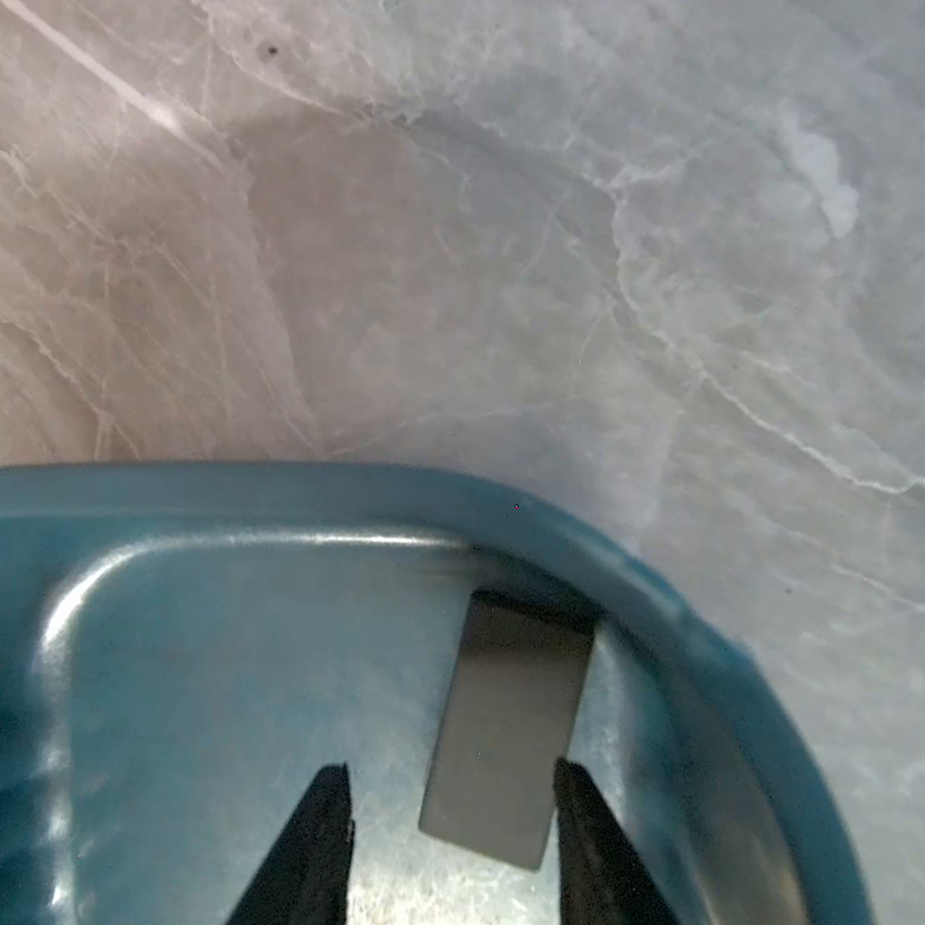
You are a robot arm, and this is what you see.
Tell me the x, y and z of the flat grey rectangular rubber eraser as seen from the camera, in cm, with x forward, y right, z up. (11.4, 1.0, -4.9)
